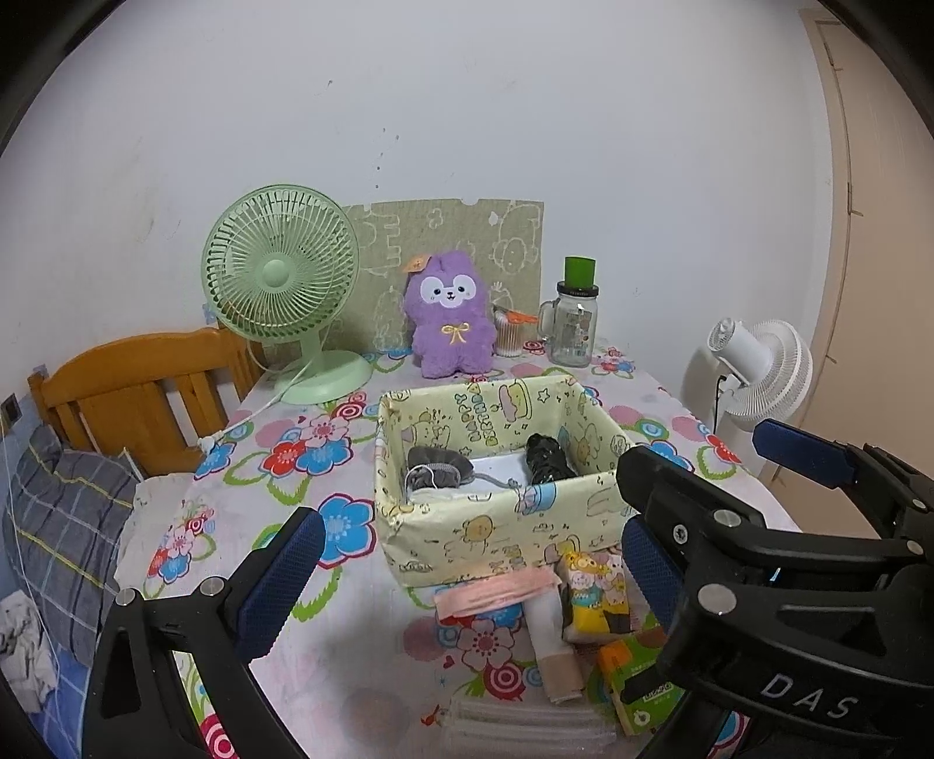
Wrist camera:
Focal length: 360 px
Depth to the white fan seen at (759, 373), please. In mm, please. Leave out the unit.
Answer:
615
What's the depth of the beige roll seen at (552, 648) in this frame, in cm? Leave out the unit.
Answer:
19.8
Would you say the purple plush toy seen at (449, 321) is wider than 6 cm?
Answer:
Yes
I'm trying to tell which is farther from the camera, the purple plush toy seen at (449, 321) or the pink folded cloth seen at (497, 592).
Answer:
purple plush toy
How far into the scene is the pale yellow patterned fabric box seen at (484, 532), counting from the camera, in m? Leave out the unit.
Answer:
0.221
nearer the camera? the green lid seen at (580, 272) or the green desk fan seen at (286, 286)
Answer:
green desk fan
